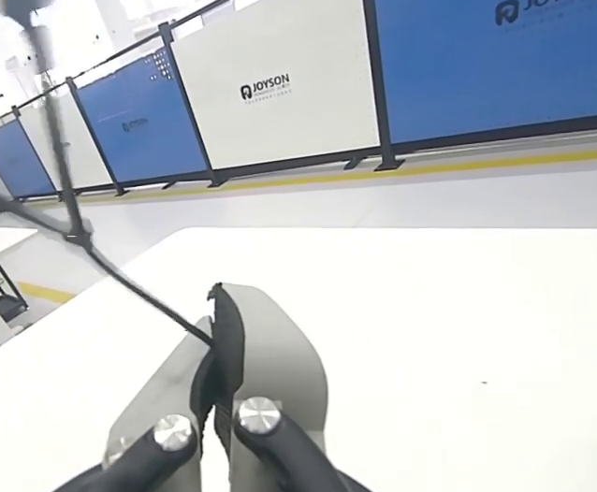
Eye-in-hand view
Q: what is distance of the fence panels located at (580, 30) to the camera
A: 2.009 metres
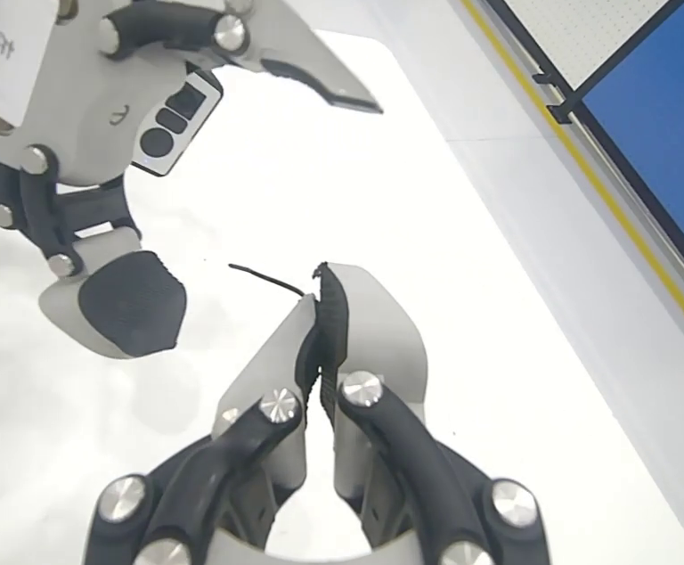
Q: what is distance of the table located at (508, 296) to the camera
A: 0.480 metres
